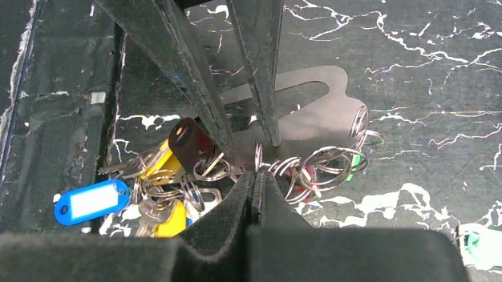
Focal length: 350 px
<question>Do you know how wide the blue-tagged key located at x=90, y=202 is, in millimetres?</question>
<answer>21mm.</answer>
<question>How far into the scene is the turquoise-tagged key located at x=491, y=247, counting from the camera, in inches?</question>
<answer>8.7in.</answer>
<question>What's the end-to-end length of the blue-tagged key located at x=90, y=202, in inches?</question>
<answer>1.9in.</answer>
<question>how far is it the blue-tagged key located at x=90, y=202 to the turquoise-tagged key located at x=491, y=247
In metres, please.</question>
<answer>0.259m.</answer>
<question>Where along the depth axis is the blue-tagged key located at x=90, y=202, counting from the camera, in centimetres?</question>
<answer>22.1cm.</answer>
